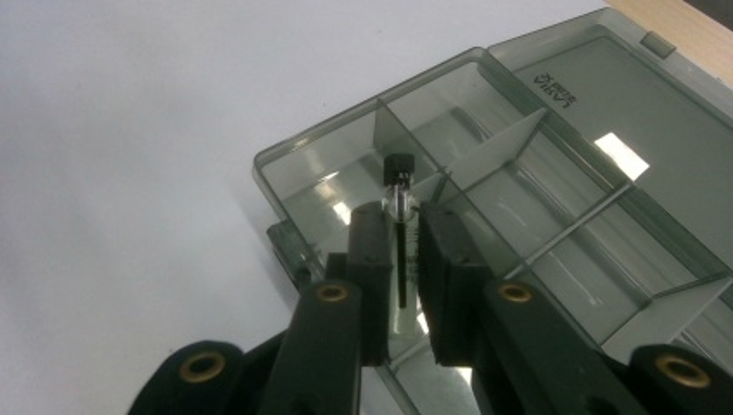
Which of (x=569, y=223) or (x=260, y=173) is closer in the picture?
(x=260, y=173)

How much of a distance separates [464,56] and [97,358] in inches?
8.49

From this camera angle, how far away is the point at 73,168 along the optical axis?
19.4cm

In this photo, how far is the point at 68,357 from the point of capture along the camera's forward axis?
0.15 m

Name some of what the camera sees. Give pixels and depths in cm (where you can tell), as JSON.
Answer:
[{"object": "box", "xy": [320, 139], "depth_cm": 16.9}, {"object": "black cap", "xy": [398, 168]}]

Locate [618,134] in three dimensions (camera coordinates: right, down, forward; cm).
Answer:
(14.9, -4.3, 22.1)

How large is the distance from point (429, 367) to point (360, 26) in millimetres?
213

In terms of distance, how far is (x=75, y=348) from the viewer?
0.16 m

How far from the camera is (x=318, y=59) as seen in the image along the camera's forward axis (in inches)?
9.31

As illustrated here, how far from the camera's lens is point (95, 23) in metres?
0.24

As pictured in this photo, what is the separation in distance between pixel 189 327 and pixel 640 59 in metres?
0.31

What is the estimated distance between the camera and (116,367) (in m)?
0.15

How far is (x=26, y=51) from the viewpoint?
0.23m

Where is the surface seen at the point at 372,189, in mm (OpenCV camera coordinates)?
(3, -9, 196)

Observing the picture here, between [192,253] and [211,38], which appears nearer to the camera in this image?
[192,253]

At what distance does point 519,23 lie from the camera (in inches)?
10.29

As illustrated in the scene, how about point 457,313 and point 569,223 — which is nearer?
point 457,313

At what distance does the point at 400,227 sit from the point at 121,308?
143 mm
